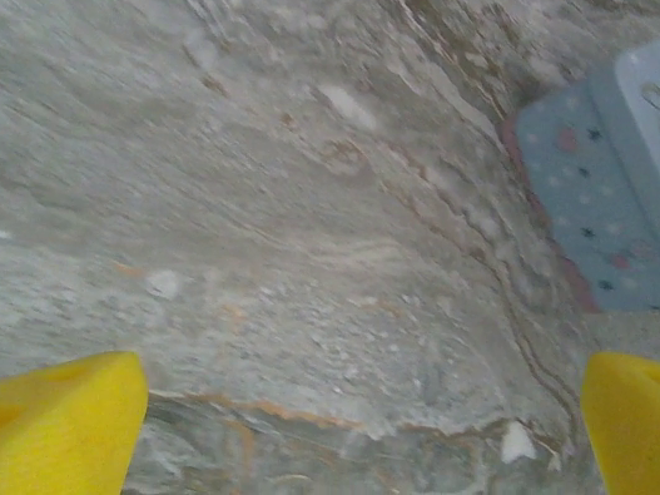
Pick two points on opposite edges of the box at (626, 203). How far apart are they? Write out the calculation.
Physical size ≈ 13.0 cm
Opposite edges: (626, 52), (626, 310)
Size in pixels = 310 − 52 = 258 px
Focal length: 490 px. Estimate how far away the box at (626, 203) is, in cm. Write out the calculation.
Depth = focal length × physical size / size in pixels = 490 × 13.0 / 258 = 24.7 cm
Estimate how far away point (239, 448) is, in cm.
17.4
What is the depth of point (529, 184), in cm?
28.1
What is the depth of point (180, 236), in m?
0.18
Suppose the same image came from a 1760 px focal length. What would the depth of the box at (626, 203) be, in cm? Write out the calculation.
Depth = focal length × physical size / size in pixels = 1760 × 13.0 / 258 = 88.7 cm
